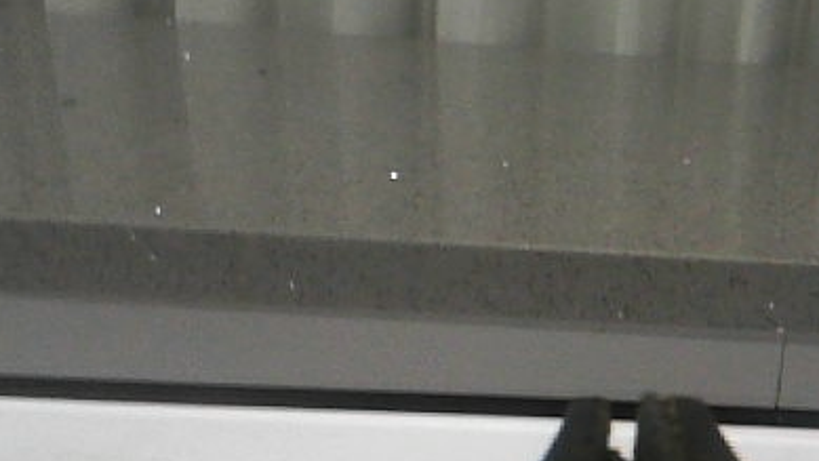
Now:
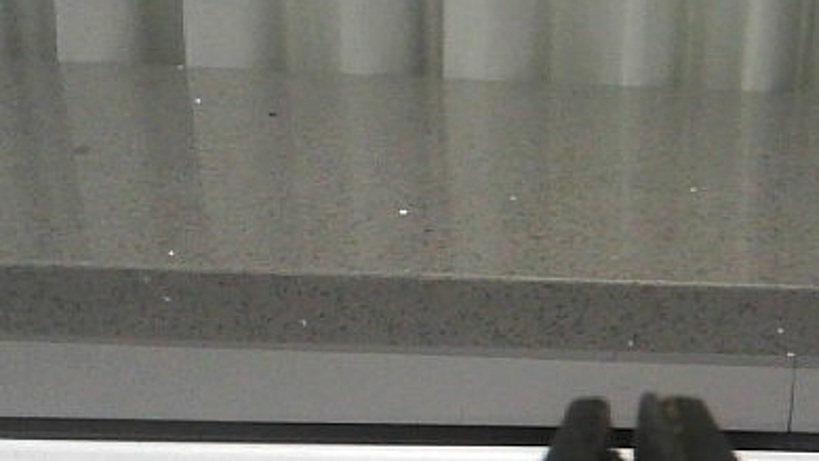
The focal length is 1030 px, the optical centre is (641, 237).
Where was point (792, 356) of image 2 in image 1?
[782, 332]
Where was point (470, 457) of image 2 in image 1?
[457, 425]
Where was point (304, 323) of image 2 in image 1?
[291, 285]
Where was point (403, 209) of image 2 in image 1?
[393, 172]
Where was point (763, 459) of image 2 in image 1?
[750, 435]
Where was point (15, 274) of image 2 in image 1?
out of view
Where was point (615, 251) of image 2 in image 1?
[608, 222]
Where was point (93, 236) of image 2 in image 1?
[78, 192]
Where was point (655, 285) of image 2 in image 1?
[648, 257]
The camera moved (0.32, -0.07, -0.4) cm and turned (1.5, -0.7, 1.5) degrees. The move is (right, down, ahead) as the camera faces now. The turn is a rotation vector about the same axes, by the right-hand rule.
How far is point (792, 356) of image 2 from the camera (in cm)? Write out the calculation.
Same point in image 1: (782, 332)
Lens distortion: small
Corrected for the turn = (782, 332) rotated by (-1.5, 0.7, -1.5) degrees = (798, 356)
Disparity in x = 798 − 792 = 6 px, too small to triangulate
Estimated depth ≈ 54.3 cm
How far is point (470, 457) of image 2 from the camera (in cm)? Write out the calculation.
Same point in image 1: (457, 425)
Lens distortion: small
Corrected for the turn = (457, 425) rotated by (-1.5, 0.7, -1.5) degrees = (474, 457)
Disparity in x = 474 − 470 = 4 px, too small to triangulate
Estimated depth ≈ 53.7 cm
